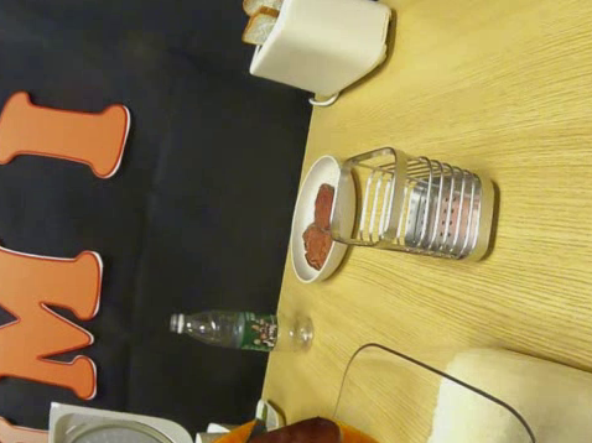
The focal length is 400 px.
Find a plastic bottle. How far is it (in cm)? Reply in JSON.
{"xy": [256, 332], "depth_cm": 59.0}
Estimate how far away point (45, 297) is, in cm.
72.0
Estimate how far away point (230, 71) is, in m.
0.77
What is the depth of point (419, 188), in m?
0.27
